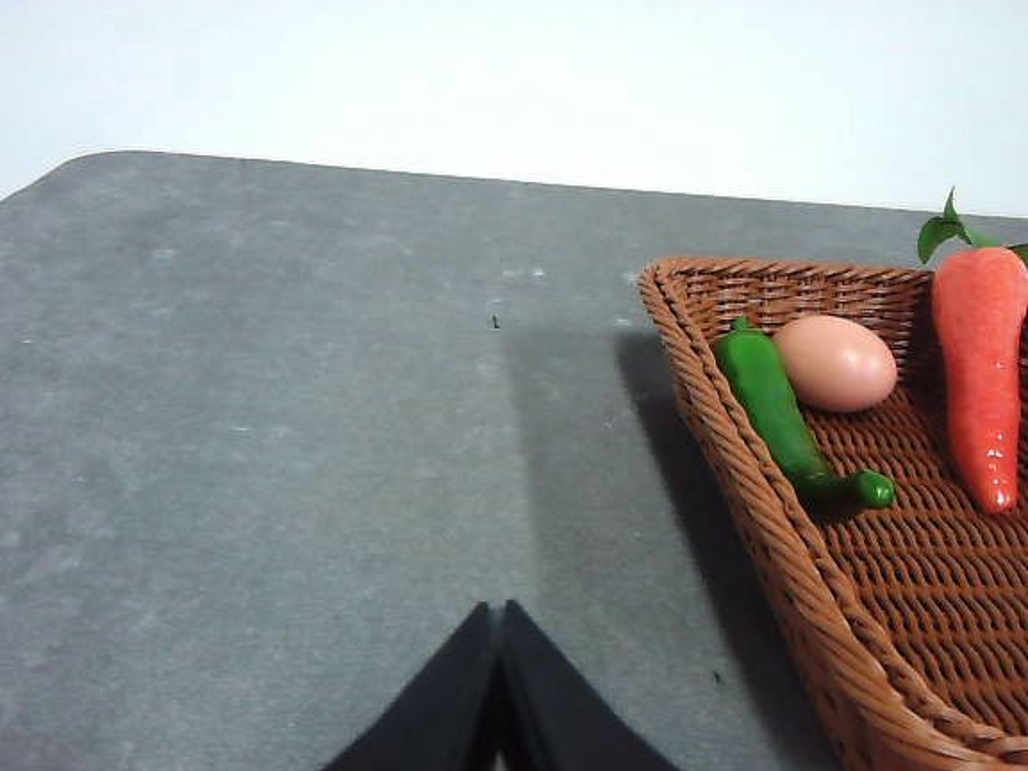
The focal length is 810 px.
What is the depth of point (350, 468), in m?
0.35
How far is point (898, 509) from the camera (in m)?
0.33
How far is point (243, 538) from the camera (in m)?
0.30
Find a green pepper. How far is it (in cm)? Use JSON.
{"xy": [786, 413], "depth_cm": 34.1}
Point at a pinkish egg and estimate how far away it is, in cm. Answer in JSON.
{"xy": [836, 363], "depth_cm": 37.2}
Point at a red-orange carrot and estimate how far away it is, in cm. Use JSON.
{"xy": [982, 373], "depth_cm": 35.4}
